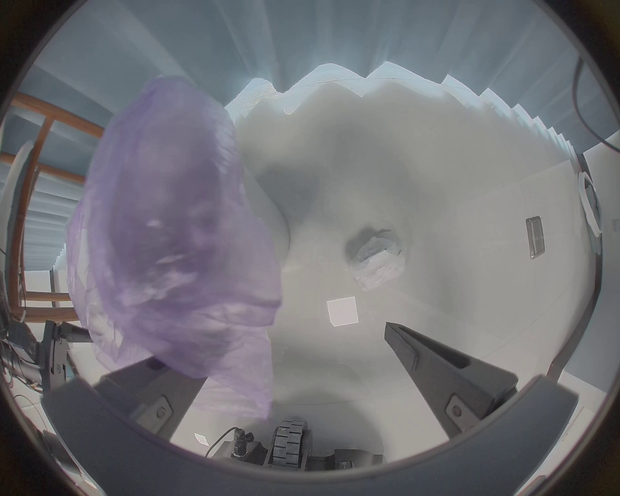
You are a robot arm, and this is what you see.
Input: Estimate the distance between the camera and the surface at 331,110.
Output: About 0.336m.
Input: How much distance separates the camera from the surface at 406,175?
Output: About 0.309m.
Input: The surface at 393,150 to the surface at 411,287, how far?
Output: About 0.296m.
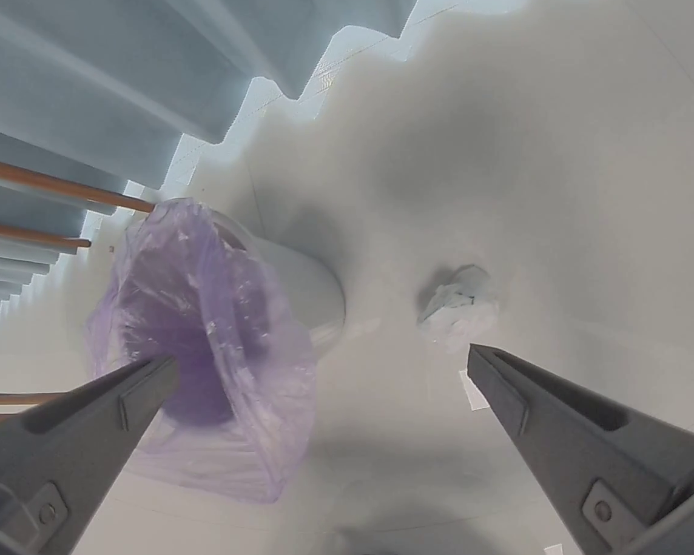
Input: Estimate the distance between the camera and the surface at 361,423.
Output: About 0.480m.
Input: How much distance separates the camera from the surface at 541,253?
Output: About 0.402m.
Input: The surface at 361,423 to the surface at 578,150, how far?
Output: About 0.520m.
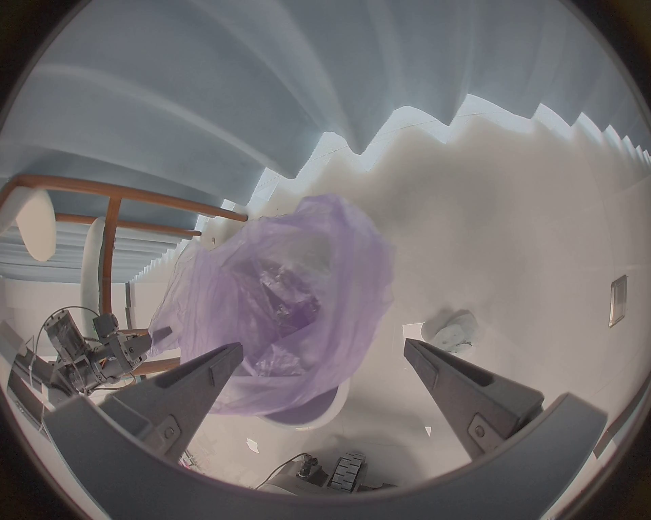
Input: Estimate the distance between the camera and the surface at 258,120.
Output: About 0.266m.
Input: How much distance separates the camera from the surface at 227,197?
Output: About 0.461m.
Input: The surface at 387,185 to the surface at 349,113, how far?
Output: About 0.175m.
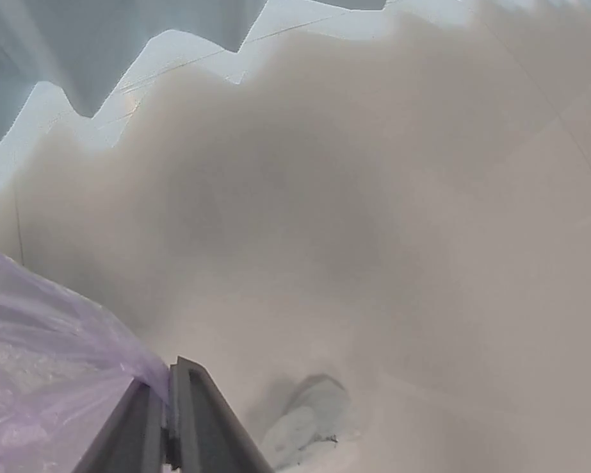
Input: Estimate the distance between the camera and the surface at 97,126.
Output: About 0.386m.
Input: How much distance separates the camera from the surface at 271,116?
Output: About 0.416m.
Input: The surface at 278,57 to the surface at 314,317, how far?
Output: About 0.351m.
